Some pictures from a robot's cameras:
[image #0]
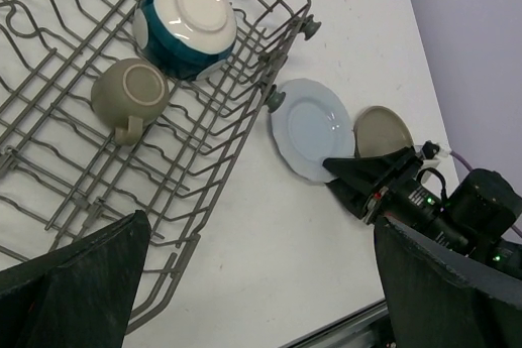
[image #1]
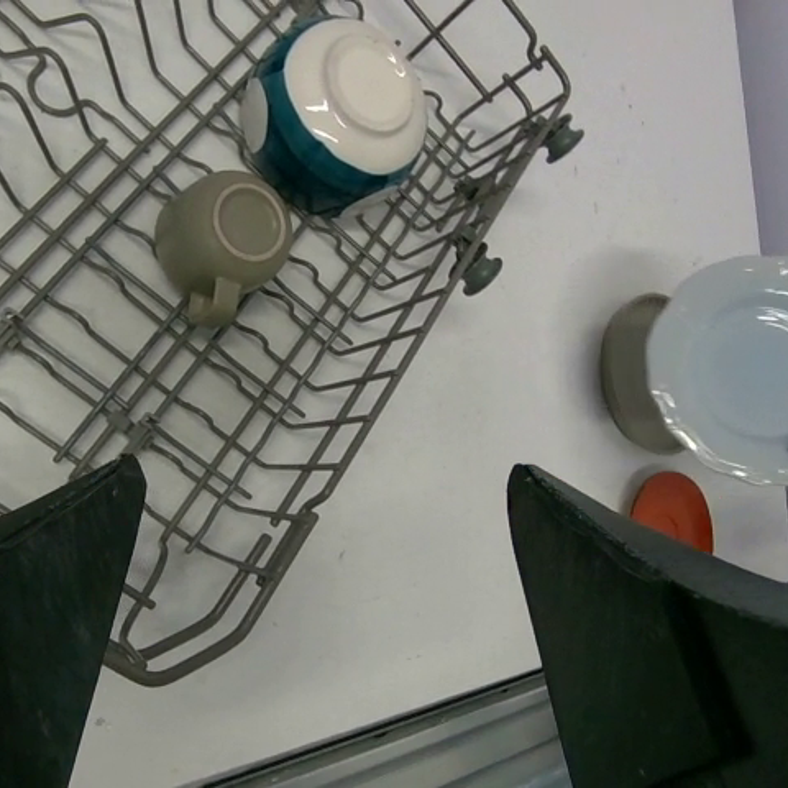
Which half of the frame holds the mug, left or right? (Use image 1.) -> left
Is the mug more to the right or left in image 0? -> left
